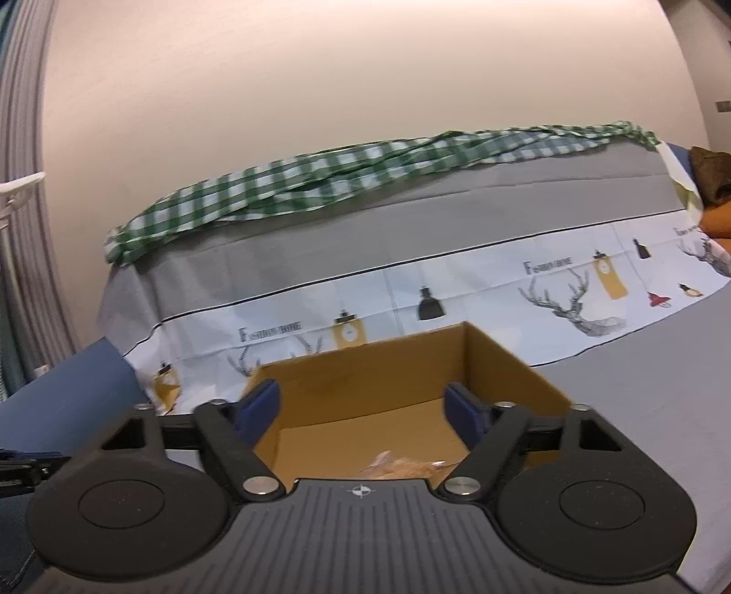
**Question:** Judge whether the cardboard box @ x=365, y=365 lies more than 30 centimetres away from the camera.
(A) No
(B) Yes
**Answer:** B

**Question:** I'd like to know how much farther the spot at pixel x=495, y=103 is than the spot at pixel x=574, y=563 from where the camera is.
(A) 76 centimetres
(B) 118 centimetres
**Answer:** A

**Question:** Based on this photo, what's the distance between the cardboard box @ x=365, y=365 and the spot at pixel x=293, y=329?
(A) 28 centimetres
(B) 19 centimetres
**Answer:** A

**Question:** Compute the depth of the spot at pixel x=129, y=181 in camera coordinates.
(A) 77 centimetres
(B) 36 centimetres
(C) 16 centimetres
(D) 8 centimetres
**Answer:** A

**Question:** is the spot at pixel x=182, y=328 closer than 40 centimetres to the camera
(A) No
(B) Yes
**Answer:** A

